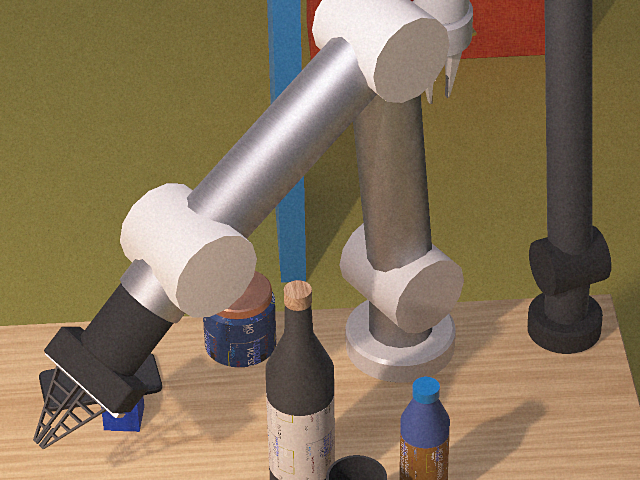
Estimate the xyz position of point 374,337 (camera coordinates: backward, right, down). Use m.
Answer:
(-2.561, 0.067, 0.120)

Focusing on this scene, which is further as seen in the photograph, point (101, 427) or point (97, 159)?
point (97, 159)

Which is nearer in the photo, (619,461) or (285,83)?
(619,461)

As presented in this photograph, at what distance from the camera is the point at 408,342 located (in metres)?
2.545

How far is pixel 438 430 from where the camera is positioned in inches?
91.02

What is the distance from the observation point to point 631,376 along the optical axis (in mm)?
2556

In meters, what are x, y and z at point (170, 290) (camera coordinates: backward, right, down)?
(-2.205, -0.158, 0.053)

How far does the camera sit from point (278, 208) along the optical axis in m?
3.744

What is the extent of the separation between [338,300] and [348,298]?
0.062ft

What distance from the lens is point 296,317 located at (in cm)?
223.4

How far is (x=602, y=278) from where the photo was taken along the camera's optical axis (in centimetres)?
254.1

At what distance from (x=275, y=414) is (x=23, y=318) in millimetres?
1541

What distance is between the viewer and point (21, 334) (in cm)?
262.8

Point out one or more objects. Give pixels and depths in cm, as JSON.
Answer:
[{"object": "bottle", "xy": [300, 395], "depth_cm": 227.5}]

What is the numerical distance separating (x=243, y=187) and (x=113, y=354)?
22.8cm

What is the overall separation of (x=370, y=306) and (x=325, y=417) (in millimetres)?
263

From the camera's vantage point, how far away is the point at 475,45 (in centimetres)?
436.5
